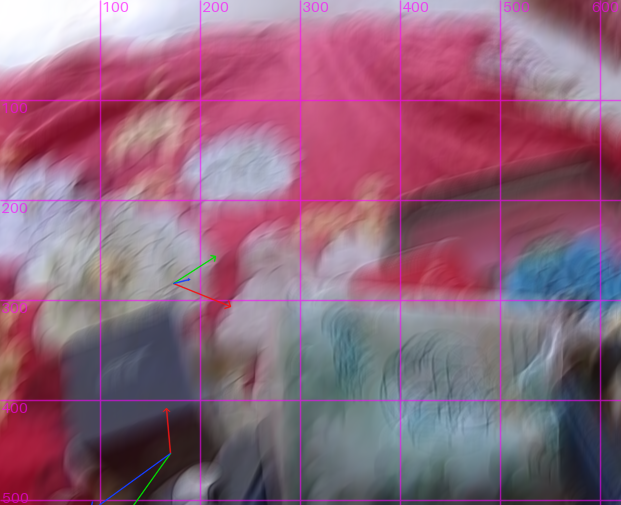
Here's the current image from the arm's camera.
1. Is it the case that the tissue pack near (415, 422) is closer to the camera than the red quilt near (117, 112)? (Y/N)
Y.
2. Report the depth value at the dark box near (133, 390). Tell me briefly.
Roughly 23.3 centimetres.
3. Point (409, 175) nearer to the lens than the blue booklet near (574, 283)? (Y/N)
N.
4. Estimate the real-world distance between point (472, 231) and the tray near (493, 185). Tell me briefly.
Best guess: 4.6 centimetres.
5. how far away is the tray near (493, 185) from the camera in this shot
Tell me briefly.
Approximately 38.9 centimetres.
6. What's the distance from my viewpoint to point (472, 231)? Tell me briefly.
Roughly 37.8 centimetres.
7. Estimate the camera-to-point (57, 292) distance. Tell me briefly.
About 35.0 centimetres.
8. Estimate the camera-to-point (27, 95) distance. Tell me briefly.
It's 53.4 centimetres away.
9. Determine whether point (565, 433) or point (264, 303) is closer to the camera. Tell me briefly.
Point (565, 433) is closer.
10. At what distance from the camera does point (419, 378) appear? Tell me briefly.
It's roughly 9.5 centimetres from the lens.
